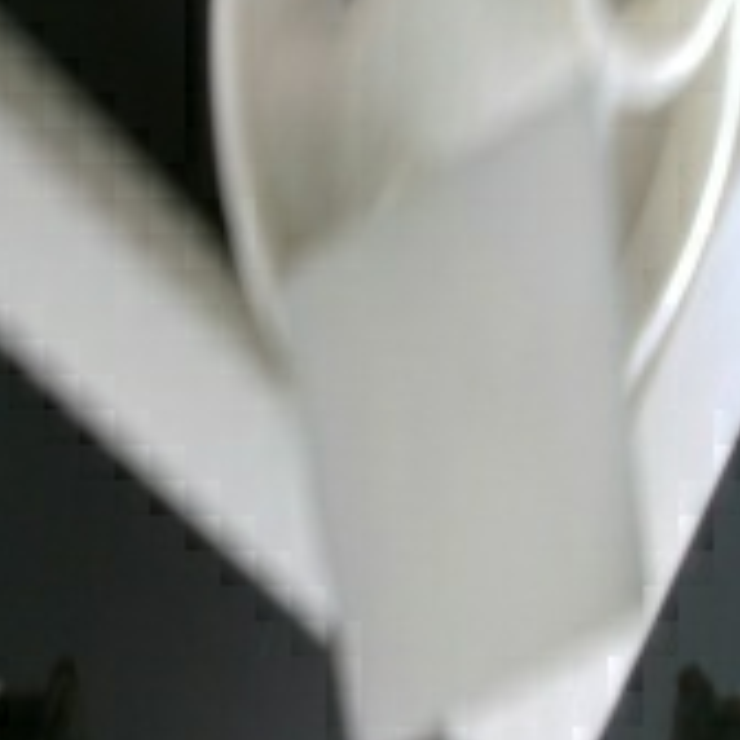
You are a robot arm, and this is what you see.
The depth at the leg near [473, 411] is eight centimetres.
The segment joining pixel [262, 372] and the leg near [473, 411] has a length of seven centimetres.
Comparing pixel [715, 231] and pixel [548, 425], the more distant object is pixel [715, 231].
Relative to the camera, pixel [41, 240] sits at a depth of thirteen centimetres.
Looking through the camera, pixel [173, 425] is about fourteen centimetres away.
